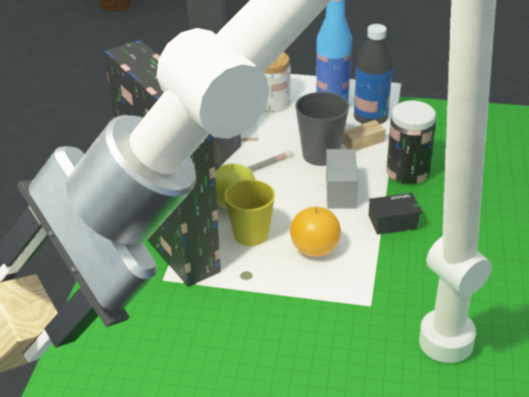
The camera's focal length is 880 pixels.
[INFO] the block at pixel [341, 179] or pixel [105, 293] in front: pixel [105, 293]
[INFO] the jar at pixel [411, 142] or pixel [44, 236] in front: pixel [44, 236]
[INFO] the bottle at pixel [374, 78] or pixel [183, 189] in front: pixel [183, 189]
